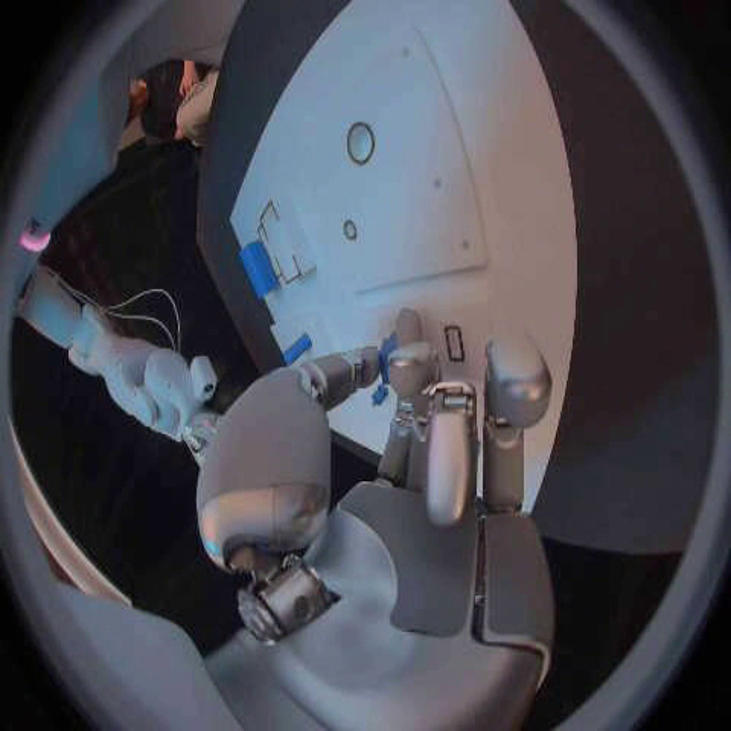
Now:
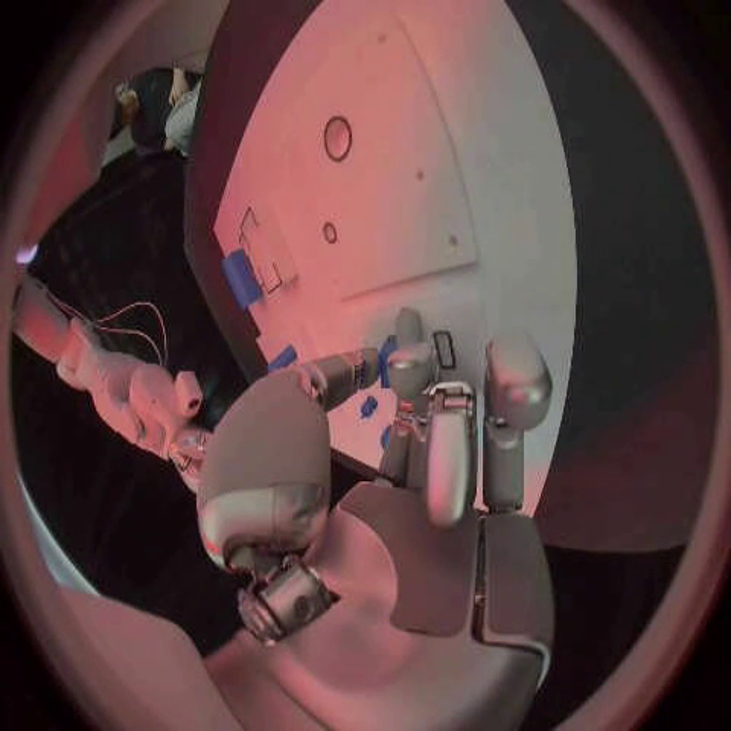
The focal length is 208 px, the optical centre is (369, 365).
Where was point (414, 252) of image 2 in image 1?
[430, 253]
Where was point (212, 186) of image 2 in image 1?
[230, 178]
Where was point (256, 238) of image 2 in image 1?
[275, 231]
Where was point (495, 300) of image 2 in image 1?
[502, 301]
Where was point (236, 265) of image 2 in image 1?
[253, 256]
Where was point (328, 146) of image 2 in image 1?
[350, 149]
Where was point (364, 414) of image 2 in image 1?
[375, 402]
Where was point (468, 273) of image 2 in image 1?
[478, 275]
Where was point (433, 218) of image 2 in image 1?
[447, 223]
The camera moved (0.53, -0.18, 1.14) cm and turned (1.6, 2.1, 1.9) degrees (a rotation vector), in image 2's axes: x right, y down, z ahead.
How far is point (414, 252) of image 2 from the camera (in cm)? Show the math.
Same point in image 1: (430, 253)
Lens distortion: too large to triangulate
Depth ≈ 10.9 cm
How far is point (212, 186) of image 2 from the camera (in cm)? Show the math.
Same point in image 1: (230, 178)
Lens distortion: too large to triangulate
Depth ≈ 20.8 cm
